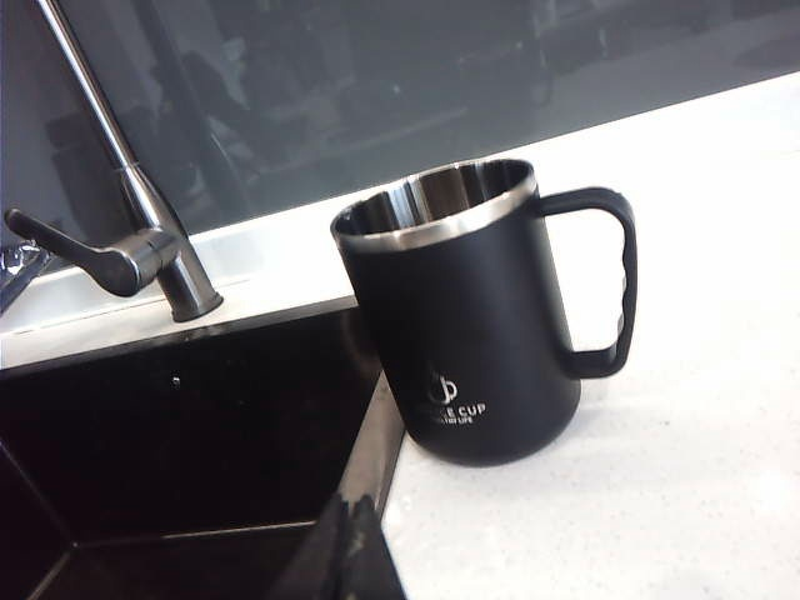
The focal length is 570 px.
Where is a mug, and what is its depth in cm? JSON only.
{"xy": [445, 253], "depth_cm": 19.4}
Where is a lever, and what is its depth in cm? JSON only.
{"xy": [123, 268], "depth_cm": 45.0}
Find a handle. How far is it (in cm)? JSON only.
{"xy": [593, 363], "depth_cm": 23.2}
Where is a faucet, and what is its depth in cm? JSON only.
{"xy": [159, 253], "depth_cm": 48.2}
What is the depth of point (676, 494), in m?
0.198
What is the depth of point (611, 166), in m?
0.480
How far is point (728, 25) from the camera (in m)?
0.444
